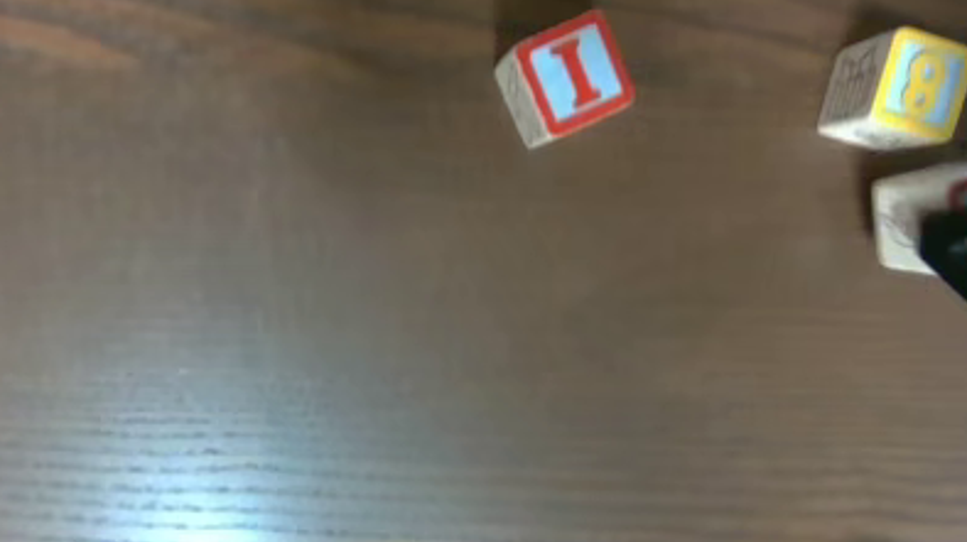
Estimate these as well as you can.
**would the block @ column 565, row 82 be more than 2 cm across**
Yes.

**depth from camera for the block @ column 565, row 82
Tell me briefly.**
23.8 cm or so.

